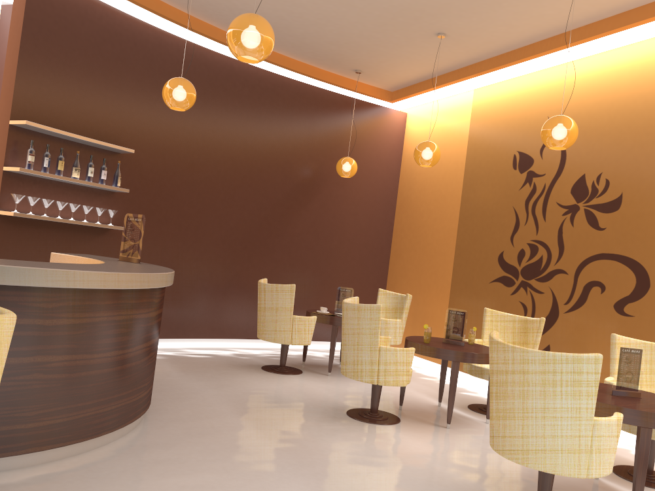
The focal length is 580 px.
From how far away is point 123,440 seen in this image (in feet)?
12.3

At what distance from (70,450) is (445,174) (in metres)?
6.20

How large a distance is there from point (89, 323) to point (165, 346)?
3.99 meters

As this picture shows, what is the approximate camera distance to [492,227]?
7.31 metres

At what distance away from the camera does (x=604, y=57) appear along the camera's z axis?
6155mm

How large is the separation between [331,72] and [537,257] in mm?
3903

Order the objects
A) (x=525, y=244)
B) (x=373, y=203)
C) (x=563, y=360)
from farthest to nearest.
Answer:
1. (x=373, y=203)
2. (x=525, y=244)
3. (x=563, y=360)

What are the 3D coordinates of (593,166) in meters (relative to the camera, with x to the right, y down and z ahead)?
(2.80, -0.83, 6.12)

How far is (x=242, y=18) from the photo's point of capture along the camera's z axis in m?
3.49

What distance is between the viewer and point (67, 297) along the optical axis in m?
3.23

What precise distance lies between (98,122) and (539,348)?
546 centimetres

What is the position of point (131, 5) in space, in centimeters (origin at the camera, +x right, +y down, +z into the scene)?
(-219, -268, 648)

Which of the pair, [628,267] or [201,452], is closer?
[201,452]

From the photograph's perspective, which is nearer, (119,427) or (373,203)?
(119,427)

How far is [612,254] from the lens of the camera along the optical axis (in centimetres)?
581

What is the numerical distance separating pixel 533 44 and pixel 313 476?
5250 millimetres

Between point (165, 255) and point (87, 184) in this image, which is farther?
point (165, 255)

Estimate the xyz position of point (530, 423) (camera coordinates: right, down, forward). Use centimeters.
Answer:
(109, 95, 311)

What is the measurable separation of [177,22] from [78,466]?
5208 millimetres

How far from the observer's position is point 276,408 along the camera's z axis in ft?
16.3

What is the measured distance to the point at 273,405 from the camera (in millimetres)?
5094

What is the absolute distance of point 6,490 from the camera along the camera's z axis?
2.86 metres

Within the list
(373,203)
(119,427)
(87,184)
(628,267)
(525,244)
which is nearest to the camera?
(119,427)
